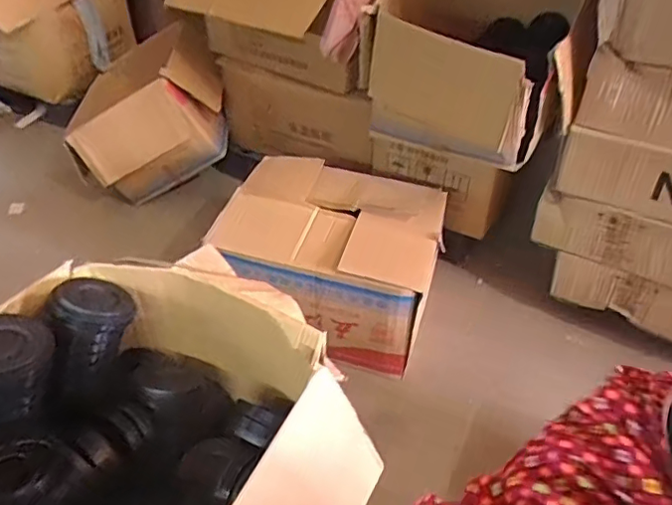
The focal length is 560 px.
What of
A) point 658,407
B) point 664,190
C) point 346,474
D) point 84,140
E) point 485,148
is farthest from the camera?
point 84,140

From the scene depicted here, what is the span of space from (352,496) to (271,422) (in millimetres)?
153

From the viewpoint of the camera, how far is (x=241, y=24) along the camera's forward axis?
5.884 feet

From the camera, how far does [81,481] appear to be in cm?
73.7

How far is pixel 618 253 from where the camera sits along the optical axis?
1528mm

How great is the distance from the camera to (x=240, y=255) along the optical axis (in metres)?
1.512

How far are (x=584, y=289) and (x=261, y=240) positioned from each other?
3.136ft

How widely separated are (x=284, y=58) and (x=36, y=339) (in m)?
1.357

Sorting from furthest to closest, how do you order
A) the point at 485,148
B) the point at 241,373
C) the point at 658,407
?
the point at 485,148 → the point at 241,373 → the point at 658,407

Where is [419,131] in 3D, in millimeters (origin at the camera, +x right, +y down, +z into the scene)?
(242, -352, 1636)

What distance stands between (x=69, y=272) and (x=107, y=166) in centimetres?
130.5

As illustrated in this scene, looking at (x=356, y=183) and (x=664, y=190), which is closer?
(x=664, y=190)

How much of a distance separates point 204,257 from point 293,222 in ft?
1.451

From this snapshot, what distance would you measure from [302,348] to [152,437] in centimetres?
26.0

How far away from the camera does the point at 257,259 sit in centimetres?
148.9

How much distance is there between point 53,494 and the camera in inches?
28.07

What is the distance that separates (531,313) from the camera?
5.905 ft

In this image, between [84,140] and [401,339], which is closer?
[401,339]

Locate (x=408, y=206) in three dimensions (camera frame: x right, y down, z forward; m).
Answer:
(0.208, -0.133, 1.617)

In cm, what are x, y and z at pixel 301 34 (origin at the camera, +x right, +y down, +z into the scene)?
(-10.5, -66.6, 171.4)

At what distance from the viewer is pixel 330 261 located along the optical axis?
145.1 cm

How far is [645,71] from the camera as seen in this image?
126.0cm
